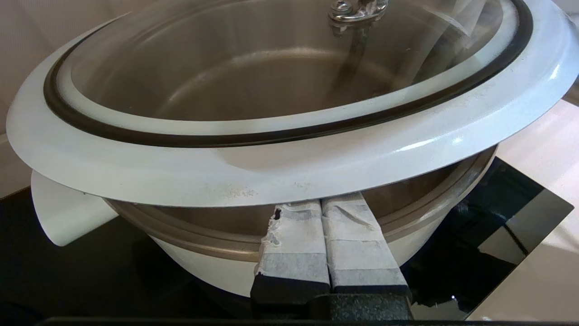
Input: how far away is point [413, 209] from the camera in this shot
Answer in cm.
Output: 15.7
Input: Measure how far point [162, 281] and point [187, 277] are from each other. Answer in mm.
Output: 22
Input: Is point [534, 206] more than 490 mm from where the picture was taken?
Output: no
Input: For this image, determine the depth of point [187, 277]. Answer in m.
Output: 0.249
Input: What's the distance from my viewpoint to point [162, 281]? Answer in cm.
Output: 24.9
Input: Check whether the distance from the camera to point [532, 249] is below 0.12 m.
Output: no
